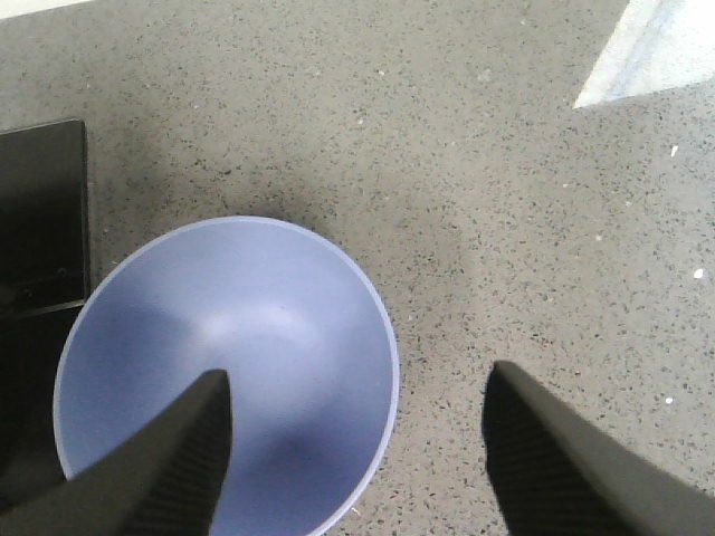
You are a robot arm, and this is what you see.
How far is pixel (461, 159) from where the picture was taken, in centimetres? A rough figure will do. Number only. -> 36
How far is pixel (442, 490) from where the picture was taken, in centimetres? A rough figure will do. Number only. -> 29
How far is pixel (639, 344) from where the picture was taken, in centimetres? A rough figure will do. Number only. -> 31
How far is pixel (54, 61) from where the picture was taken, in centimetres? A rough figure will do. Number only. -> 40
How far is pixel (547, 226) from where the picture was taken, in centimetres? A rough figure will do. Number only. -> 34
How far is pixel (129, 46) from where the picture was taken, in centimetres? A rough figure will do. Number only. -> 40
